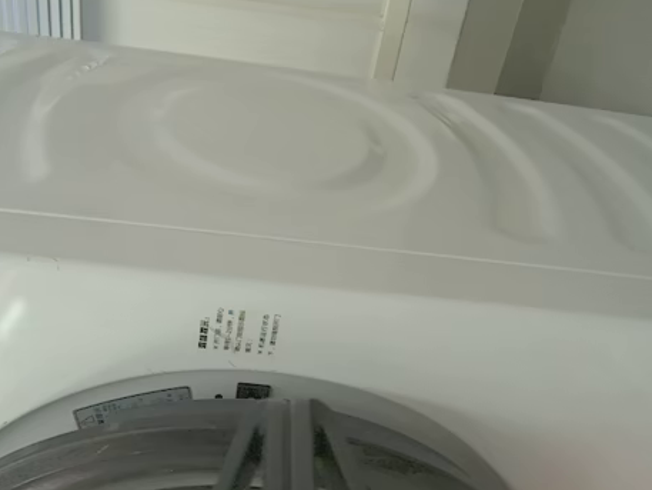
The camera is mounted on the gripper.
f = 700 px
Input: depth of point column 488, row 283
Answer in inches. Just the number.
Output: 17.3
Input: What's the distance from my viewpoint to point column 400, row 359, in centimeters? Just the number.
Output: 41.9
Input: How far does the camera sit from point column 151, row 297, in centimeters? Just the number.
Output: 38.7
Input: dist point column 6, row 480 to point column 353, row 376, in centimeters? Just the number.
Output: 21.5
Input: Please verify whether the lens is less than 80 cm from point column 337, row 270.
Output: yes
